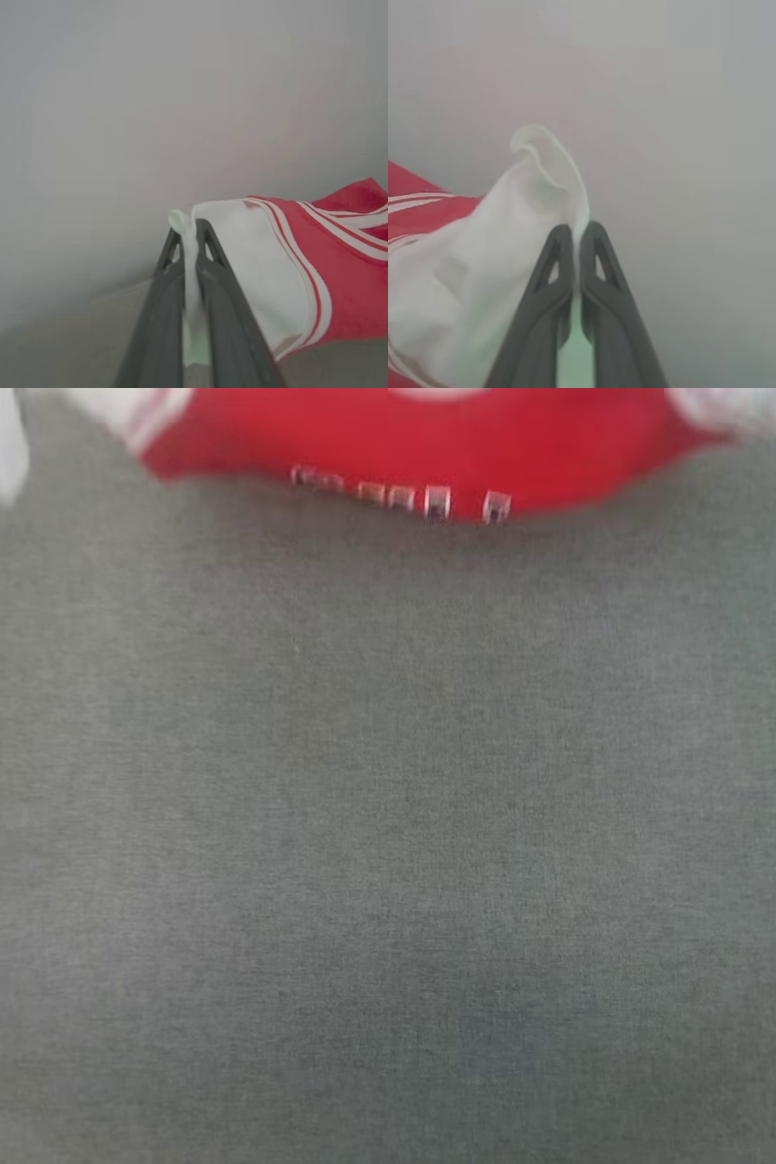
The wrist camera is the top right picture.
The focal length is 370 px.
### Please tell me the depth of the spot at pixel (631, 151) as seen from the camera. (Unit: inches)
14.1 inches

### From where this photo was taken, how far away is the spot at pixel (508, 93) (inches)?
14.1 inches

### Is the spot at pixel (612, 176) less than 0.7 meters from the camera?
yes

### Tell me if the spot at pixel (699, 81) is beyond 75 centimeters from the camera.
no

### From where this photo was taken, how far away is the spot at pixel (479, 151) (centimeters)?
40.3 centimeters

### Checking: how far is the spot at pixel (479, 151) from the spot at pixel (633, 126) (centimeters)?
17.3 centimeters

